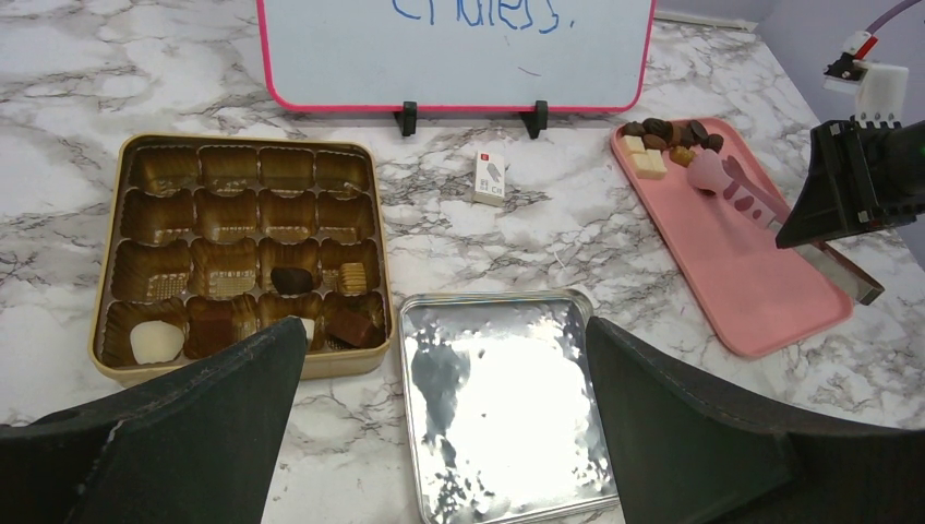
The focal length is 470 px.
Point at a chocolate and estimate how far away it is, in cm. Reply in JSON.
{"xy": [290, 278], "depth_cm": 34.8}
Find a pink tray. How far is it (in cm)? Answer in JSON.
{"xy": [772, 302], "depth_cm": 53.2}
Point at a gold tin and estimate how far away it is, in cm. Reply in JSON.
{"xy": [236, 207], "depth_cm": 36.2}
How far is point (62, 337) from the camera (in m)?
0.319
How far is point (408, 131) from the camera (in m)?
0.474
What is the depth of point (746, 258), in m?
0.553
